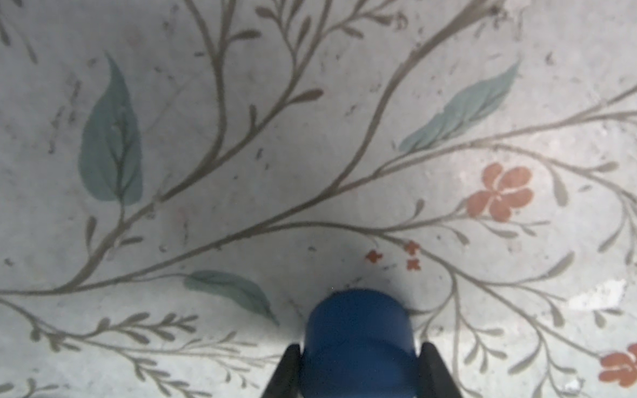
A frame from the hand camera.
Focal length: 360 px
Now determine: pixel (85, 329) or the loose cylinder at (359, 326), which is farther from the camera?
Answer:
pixel (85, 329)
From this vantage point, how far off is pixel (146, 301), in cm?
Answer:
10.6 centimetres
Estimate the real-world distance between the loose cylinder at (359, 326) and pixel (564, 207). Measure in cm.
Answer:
5.7 centimetres
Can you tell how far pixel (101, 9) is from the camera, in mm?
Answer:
72 millimetres
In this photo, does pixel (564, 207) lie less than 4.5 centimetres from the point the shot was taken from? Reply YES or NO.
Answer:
NO
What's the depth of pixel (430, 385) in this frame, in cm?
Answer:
8.1 centimetres
